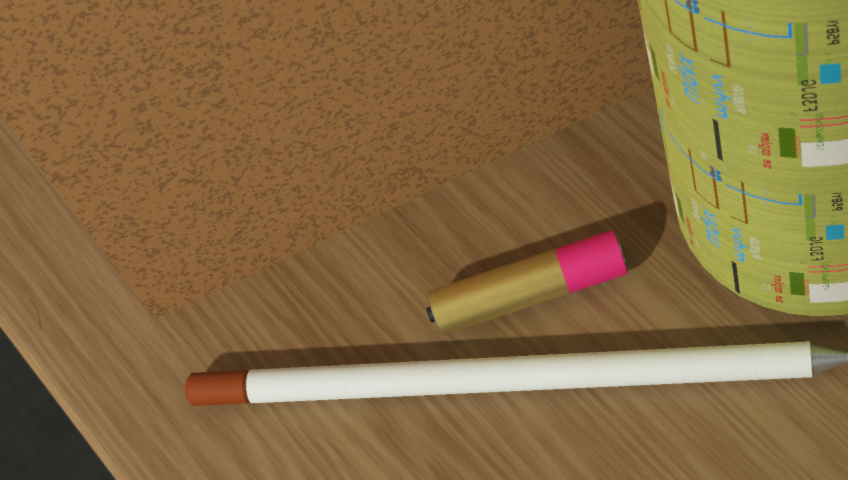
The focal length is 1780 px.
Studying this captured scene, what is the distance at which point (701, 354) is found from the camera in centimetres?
37.9

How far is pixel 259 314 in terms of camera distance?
16.36 inches

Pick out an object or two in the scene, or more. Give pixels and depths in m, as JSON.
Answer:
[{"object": "pen", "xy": [513, 373], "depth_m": 0.386}]

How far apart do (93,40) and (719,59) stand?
11.8 cm

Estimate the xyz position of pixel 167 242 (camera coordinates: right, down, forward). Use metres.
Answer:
(-0.057, 0.001, 0.399)

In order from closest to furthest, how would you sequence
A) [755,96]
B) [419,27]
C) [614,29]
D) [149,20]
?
1. [755,96]
2. [149,20]
3. [419,27]
4. [614,29]

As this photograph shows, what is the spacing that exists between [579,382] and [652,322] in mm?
23

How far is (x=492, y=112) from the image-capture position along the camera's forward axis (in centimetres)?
40.7

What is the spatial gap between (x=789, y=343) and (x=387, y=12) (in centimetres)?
11.0

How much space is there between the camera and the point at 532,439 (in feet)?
1.265

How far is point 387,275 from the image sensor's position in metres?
0.413

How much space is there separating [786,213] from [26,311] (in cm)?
18.8

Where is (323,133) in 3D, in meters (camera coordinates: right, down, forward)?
(-0.022, -0.023, 0.389)

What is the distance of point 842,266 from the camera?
1.179ft

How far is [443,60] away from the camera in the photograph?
38.5 centimetres

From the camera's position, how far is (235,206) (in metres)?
0.398

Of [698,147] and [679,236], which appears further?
[679,236]

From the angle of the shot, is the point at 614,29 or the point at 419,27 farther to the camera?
the point at 614,29
